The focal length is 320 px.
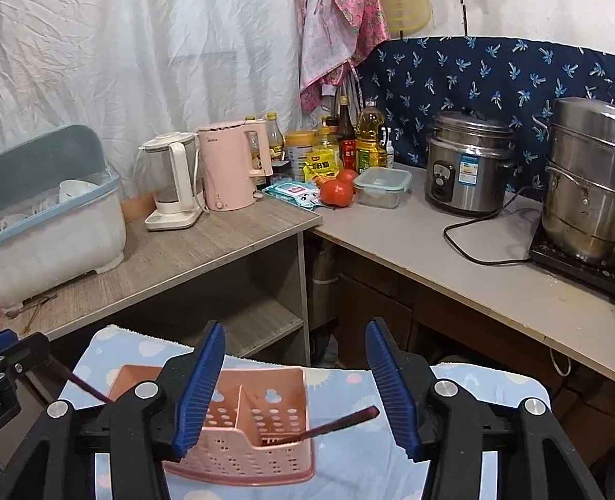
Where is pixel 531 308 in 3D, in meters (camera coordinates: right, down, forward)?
(0.404, 0.105, 0.465)

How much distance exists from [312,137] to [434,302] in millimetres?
620

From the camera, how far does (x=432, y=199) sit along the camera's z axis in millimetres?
848

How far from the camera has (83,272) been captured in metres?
0.551

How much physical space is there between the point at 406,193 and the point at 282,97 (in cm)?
53.8

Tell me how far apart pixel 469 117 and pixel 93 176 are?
95.9 centimetres

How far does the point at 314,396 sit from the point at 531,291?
456 millimetres

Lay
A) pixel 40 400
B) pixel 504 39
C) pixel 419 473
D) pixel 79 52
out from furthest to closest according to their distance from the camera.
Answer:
pixel 504 39 > pixel 79 52 > pixel 40 400 > pixel 419 473

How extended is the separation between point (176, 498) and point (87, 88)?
88.0 centimetres

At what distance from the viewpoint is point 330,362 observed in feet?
4.050

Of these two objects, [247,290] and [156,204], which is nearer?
[156,204]

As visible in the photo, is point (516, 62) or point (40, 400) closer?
point (40, 400)

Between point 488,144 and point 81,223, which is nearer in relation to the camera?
point 81,223

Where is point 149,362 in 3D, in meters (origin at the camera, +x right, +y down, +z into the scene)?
(-0.245, 0.176, 0.433)

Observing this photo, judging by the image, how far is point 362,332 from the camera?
100.2cm

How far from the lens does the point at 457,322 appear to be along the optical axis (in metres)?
0.645

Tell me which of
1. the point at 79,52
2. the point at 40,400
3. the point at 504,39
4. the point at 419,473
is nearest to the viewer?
the point at 419,473

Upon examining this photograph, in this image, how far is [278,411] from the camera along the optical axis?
29.9 cm

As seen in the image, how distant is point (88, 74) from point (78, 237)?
445mm

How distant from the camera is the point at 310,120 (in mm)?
1157

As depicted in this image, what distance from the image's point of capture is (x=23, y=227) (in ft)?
1.338

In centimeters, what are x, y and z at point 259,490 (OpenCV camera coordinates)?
(-5.0, 26.8, 27.8)

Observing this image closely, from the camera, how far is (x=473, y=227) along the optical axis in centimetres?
74.5
